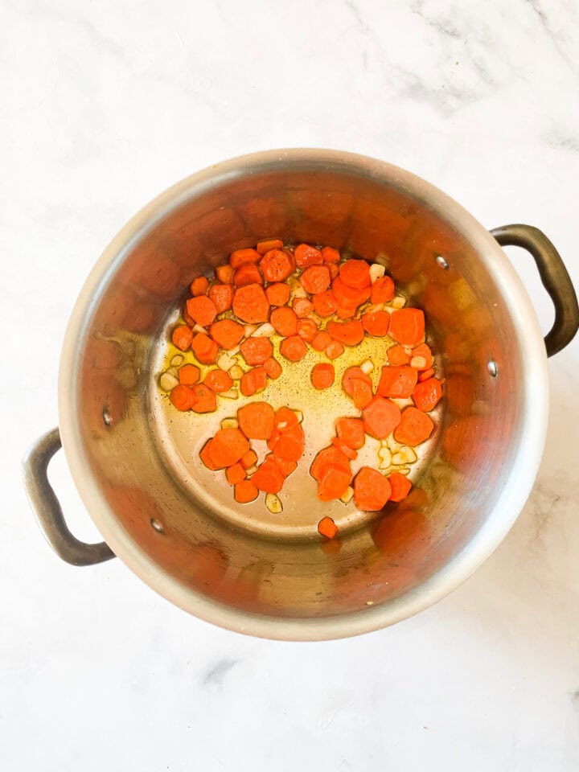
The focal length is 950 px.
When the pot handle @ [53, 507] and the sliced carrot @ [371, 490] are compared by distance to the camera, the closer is the pot handle.
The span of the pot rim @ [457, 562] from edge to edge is 25.9 centimeters.
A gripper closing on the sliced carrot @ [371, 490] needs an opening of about 3.0 centimeters.
